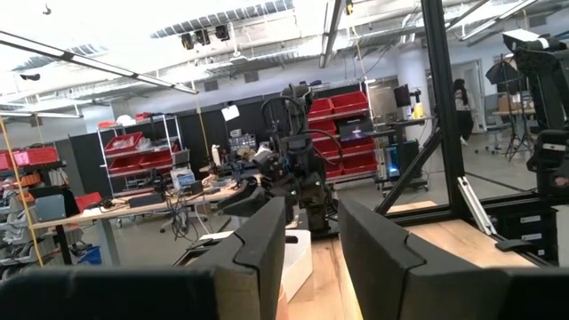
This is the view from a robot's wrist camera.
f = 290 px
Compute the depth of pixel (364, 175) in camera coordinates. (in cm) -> Pixel (364, 175) sits about 426.6 centimetres away.
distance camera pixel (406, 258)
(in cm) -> It's 6.1 centimetres away.
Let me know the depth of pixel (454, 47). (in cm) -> Close to 481.7 centimetres.
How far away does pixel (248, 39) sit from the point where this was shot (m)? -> 4.358 metres or so.
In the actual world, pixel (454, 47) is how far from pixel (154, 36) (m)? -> 4.725 metres or so.
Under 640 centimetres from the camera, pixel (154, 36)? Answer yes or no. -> yes
